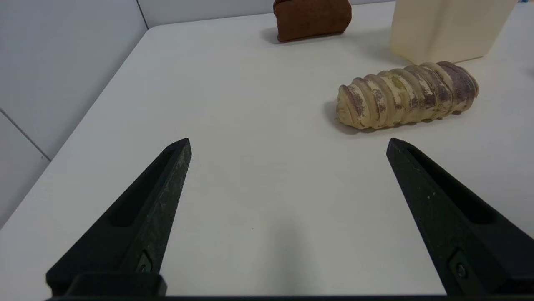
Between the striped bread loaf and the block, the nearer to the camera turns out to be the striped bread loaf.
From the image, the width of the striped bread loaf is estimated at 6.3 cm.
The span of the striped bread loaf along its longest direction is 15.0 cm.
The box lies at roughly 32.4 cm from the camera.
